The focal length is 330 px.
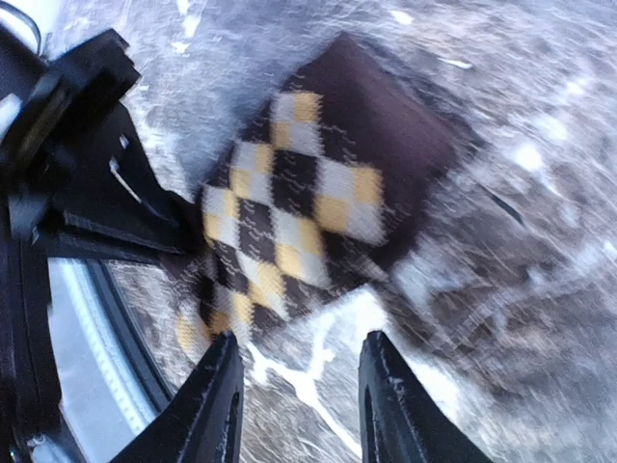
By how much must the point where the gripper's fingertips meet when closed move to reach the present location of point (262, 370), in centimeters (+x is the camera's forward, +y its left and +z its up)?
(7.7, 1.9, -4.0)

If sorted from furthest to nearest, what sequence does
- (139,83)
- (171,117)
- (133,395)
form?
1. (133,395)
2. (139,83)
3. (171,117)

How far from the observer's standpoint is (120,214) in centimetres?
11.2

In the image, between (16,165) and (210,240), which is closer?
(16,165)

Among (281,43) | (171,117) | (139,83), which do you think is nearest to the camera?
(281,43)

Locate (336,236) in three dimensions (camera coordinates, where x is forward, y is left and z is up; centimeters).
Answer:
(12.2, -1.4, -0.2)

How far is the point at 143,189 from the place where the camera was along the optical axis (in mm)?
141

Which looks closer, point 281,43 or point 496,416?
point 496,416

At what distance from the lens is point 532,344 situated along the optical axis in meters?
0.088

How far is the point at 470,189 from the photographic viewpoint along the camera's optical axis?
0.324ft

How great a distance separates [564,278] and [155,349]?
24.4 centimetres

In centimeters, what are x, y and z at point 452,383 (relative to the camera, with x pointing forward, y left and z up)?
(10.5, -5.7, -5.6)

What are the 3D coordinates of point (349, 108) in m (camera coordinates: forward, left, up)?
(0.115, -0.019, 0.046)

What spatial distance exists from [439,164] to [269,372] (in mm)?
123

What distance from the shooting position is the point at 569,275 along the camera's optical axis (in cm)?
8.1

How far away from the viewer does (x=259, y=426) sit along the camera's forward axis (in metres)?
0.163

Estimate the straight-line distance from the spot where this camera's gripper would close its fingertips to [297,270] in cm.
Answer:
5.3

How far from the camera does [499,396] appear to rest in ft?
0.310

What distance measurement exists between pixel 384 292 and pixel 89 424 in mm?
510

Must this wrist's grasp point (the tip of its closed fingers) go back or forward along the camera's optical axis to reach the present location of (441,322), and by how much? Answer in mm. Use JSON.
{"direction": "forward", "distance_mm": 27}

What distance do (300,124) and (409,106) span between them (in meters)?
0.042

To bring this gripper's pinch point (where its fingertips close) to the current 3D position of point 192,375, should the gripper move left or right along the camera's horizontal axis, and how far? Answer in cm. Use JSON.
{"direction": "left", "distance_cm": 2.2}

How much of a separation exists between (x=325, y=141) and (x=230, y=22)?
0.099 metres

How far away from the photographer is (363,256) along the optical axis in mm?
120

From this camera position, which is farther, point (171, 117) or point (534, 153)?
point (171, 117)

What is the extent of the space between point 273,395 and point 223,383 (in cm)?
10.8

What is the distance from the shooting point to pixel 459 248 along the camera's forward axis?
0.336ft
